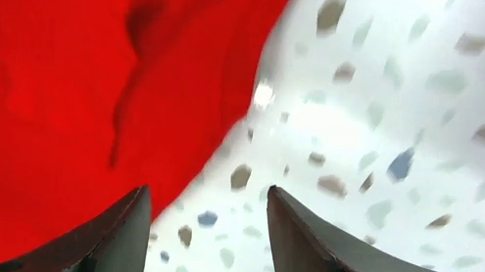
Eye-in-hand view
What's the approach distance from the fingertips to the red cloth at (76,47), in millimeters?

about 125 mm

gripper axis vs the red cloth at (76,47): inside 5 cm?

no

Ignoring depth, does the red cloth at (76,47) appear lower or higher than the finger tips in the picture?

higher

